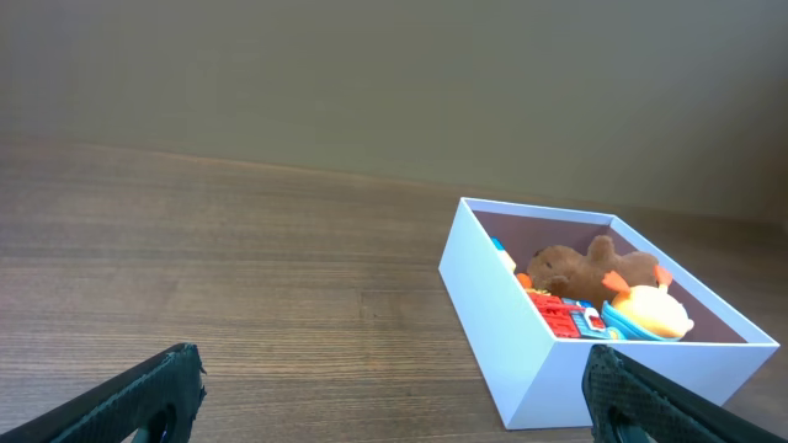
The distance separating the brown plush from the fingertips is 31.9 cm.
